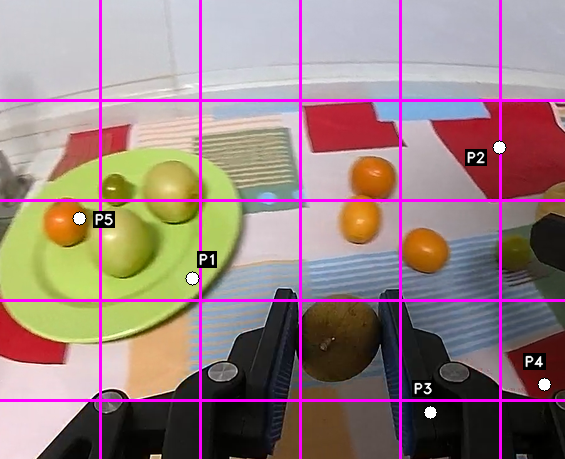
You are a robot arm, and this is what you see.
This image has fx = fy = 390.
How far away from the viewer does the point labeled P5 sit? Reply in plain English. The camera is 11.2 in from the point labeled P5.
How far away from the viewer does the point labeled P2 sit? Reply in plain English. Around 15.0 in.
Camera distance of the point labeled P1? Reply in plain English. It's 9.9 in away.
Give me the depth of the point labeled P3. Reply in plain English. The camera is 2.7 in from the point labeled P3.
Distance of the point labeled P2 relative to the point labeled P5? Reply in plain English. It's about 17.1 in.
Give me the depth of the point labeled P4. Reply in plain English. 7.3 in.
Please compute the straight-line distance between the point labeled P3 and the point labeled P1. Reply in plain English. approx 8.0 in
